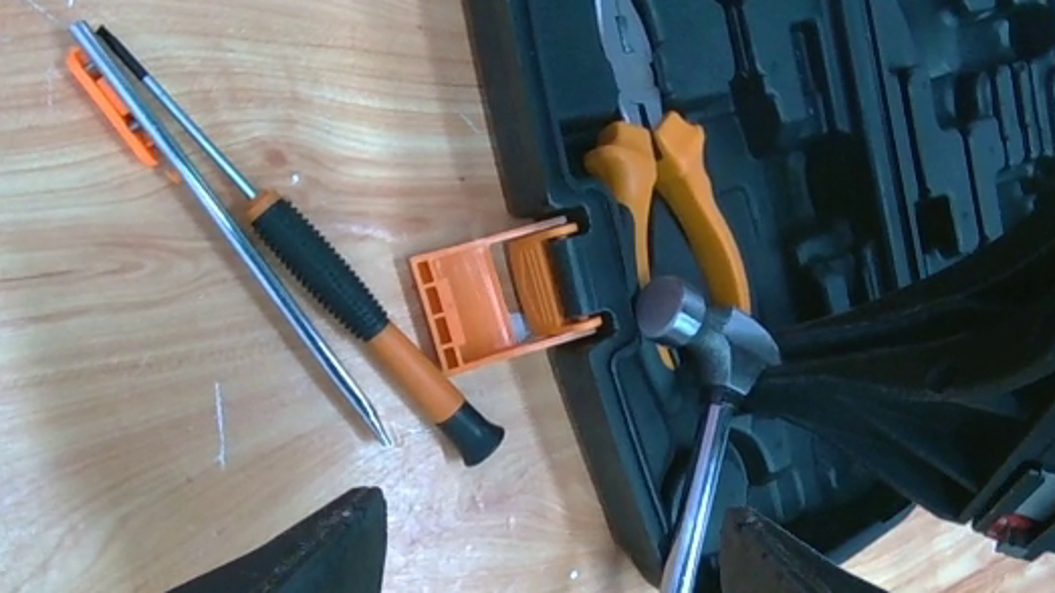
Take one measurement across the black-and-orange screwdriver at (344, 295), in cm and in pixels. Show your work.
Actual size ≈ 14.4 cm
Opposite edges: (98, 29), (491, 453)
Size in pixels = √((491 - 98)² + (453 - 29)²) = 578 px
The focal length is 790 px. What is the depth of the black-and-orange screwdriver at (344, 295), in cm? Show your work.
Depth = focal length × actual size / size in pixels = 790 × 14.4 / 578 = 19.7 cm
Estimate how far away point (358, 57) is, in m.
0.221
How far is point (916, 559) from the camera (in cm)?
36.3
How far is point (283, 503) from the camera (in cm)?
21.5
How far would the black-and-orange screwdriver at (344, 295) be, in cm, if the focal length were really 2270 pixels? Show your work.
Depth = focal length × actual size / size in pixels = 2270 × 14.4 / 578 = 56.6 cm
